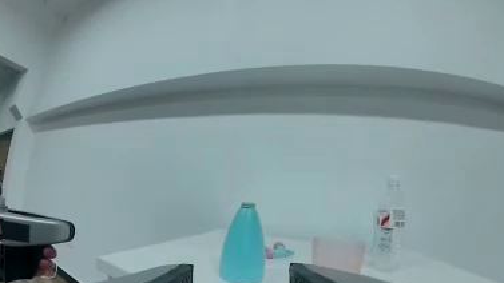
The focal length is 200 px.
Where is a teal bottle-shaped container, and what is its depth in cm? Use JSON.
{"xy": [243, 244], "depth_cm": 32.9}
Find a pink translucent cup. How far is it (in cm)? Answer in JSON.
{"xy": [337, 255], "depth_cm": 25.5}
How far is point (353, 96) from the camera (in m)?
0.82
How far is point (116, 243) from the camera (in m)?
1.13
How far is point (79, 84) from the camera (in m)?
1.36
